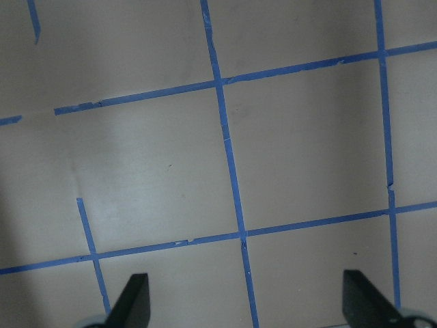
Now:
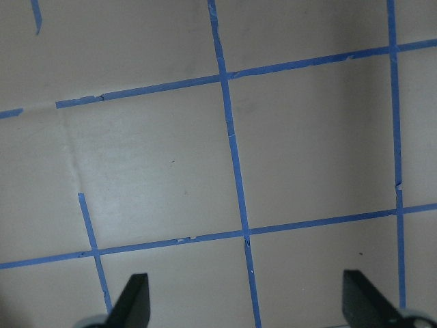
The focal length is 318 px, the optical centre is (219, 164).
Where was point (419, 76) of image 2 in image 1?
[408, 79]
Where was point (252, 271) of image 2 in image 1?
[249, 272]
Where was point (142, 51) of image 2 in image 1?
[138, 58]
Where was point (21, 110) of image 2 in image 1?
[20, 117]
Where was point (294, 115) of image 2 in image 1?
[287, 119]
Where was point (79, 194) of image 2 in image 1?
[78, 199]
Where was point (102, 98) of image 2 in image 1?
[99, 104]
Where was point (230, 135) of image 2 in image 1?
[225, 139]
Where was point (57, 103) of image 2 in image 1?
[56, 110]
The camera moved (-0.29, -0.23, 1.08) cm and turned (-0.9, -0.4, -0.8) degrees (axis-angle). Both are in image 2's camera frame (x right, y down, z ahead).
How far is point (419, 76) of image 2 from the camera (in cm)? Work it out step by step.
In image 1: (408, 79)
Lens distortion: small
With the camera's turn undone = (408, 79) rotated by (0.9, 0.4, 0.8) degrees = (413, 76)
Shift in x = 413 - 419 = -6 px, too small to triangulate
Depth ≈ 44.5 cm
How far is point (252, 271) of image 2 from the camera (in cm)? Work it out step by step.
In image 1: (249, 272)
Lens distortion: small
With the camera's turn undone = (249, 272) rotated by (0.9, 0.4, 0.8) degrees = (250, 267)
Shift in y = 267 - 271 = -4 px, too small to triangulate
Depth ≈ 51.9 cm
